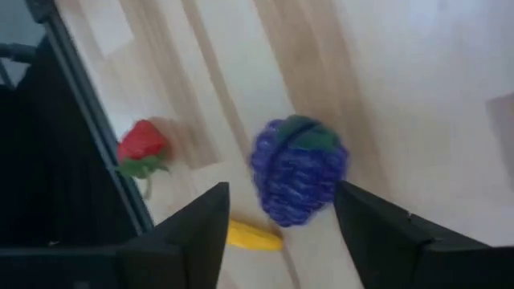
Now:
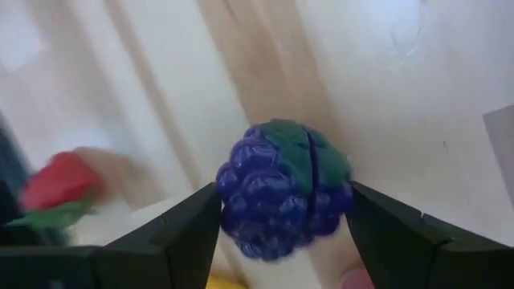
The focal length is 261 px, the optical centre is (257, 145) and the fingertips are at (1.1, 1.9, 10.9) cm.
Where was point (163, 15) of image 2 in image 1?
[228, 15]
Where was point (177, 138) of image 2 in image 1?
[231, 112]
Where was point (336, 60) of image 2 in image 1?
[366, 55]
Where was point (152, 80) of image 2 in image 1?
[216, 66]
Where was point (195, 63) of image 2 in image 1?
[251, 53]
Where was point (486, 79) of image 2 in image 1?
[488, 71]
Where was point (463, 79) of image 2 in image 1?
[469, 71]
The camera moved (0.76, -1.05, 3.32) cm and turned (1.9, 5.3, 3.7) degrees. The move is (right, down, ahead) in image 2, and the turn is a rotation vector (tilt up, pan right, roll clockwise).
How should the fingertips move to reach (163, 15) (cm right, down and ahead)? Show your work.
Same point in image 1: (228, 15)
Lens distortion: small
Without the rotation = (228, 15) rotated by (-1.9, -5.3, -3.7) degrees = (196, 27)
Disparity in x = 196 - 163 = 33 px
Pixels from centre = 196 - 257 = -61 px
Depth = (focal length * move right - pixels from centre * move ahead) / disparity = (261 * 0.76 - (-61) * 3.32) / 33 = (198.36 - (-202.52)) / 33 = 400.88 / 33 = 12.1 cm
Right of the camera = (x - centre x) * depth / focal length = (163 - 257) * 12.1 / 261 = -4.4 cm
Down from the camera = (y - centre y) * depth / focal length = (15 - 145) * 12.1 / 261 = -6.0 cm
Offset = (right, down, depth) - fingertips = (-4.4, -6.0, 12.1) - (1.1, 1.9, 10.9) = (-5.5, -7.9, 1.2) cm
Between the fingers? no
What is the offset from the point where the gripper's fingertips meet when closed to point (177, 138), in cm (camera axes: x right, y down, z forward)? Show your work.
Same point in image 1: (231, 112)
Lens distortion: small
Without the rotation = (231, 112) rotated by (-1.9, -5.3, -3.7) degrees = (205, 123)
Disparity in x = 205 - 177 = 28 px
Pixels from centre = 205 - 257 = -52 px
Depth = (focal length * move right - pixels from centre * move ahead) / disparity = (261 * 0.76 - (-52) * 3.32) / 28 = (198.36 - (-172.64)) / 28 = 371 / 28 = 13.2 cm
Right of the camera = (x - centre x) * depth / focal length = (177 - 257) * 13.2 / 261 = -4.0 cm
Down from the camera = (y - centre y) * depth / focal length = (138 - 145) * 13.2 / 261 = -0.4 cm
Offset = (right, down, depth) - fingertips = (-4.0, -0.4, 13.2) - (1.1, 1.9, 10.9) = (-5.1, -2.3, 2.3) cm
Between the fingers? no
